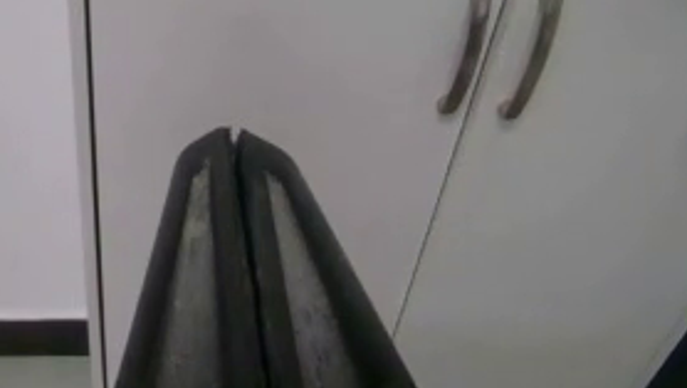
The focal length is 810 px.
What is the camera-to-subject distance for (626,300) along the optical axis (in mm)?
694

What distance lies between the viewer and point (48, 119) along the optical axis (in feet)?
2.517

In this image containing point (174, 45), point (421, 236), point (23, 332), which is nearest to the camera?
point (174, 45)

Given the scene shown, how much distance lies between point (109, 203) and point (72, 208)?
37.6cm

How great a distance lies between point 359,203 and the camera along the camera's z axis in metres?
0.562

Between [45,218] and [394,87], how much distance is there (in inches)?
19.95

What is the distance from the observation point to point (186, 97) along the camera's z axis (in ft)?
1.527

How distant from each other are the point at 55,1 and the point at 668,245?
0.525 m

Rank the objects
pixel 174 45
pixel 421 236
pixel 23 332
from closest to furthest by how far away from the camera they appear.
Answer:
pixel 174 45 < pixel 421 236 < pixel 23 332

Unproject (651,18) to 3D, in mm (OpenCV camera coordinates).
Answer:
(170, -100, 511)

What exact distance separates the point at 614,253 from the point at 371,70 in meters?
0.267

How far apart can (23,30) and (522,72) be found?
0.438 metres

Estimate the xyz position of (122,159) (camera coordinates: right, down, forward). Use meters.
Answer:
(-0.135, -0.021, 0.484)

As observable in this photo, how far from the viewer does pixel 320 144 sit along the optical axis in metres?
0.518

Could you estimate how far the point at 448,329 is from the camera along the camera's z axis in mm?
682

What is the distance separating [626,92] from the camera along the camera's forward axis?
54.6 centimetres

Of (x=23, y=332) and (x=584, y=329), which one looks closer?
(x=584, y=329)

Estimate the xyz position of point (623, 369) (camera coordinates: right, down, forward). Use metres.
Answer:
(0.232, 0.150, 0.760)

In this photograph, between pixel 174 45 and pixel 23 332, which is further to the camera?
pixel 23 332

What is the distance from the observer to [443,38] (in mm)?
485

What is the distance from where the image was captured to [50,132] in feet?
2.549

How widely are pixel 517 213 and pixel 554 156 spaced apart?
0.170 feet
